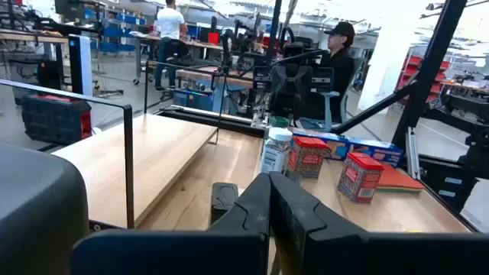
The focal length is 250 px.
The lid located at [279, 134] is on the left or the right of the end effector?
Answer:
Right.
Along the approach direction, how far must the gripper still advance to reach the lid located at [279, 134]?
Answer:
13 inches.
